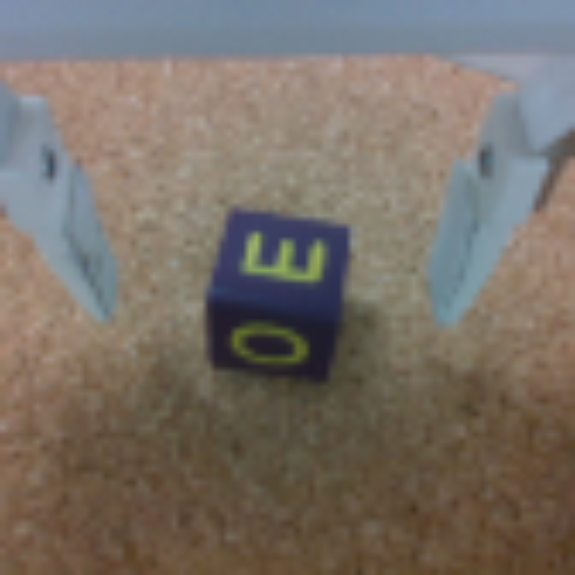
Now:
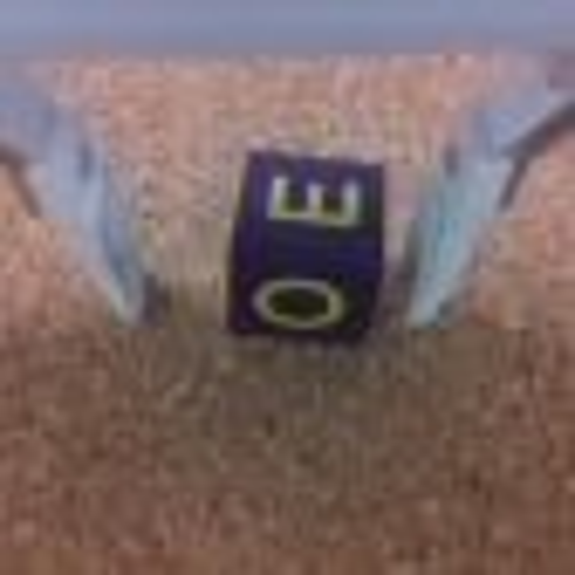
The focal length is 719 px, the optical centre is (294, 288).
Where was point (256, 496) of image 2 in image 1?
[221, 511]
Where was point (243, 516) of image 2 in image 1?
[207, 529]
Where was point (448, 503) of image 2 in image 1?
[387, 527]
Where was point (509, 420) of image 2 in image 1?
[450, 457]
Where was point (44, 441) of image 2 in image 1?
[43, 452]
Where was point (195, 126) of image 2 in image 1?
[196, 171]
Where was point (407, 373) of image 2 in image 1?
[363, 408]
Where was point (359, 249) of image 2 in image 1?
[321, 302]
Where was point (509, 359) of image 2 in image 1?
[457, 400]
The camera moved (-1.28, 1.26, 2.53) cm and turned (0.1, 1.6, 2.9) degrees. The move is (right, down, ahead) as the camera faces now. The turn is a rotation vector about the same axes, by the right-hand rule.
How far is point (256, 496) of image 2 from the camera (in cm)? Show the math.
Same point in image 1: (221, 511)
Lens distortion: small
With the camera's turn undone = (221, 511) rotated by (-0.1, -1.6, -2.9) degrees = (212, 517)
Shift in x = 212 - 256 = -44 px
Pixels from centre = 212 - 294 = -82 px
Depth = (focal length * move right - pixels from centre * move ahead) / shift = (719 * (-1.28) - (-82) * 2.53) / (-44) = (-920.32 - (-207.46)) / (-44) = -712.86 / (-44) = 16.2 cm
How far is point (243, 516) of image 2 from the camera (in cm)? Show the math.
Same point in image 1: (207, 529)
Lens distortion: small
With the camera's turn undone = (207, 529) rotated by (-0.1, -1.6, -2.9) degrees = (199, 536)
Shift in x = 199 - 243 = -44 px
Pixels from centre = 199 - 294 = -95 px
Depth = (focal length * move right - pixels from centre * move ahead) / shift = (719 * (-1.28) - (-95) * 2.53) / (-44) = (-920.32 - (-240.35)) / (-44) = -679.97 / (-44) = 15.5 cm
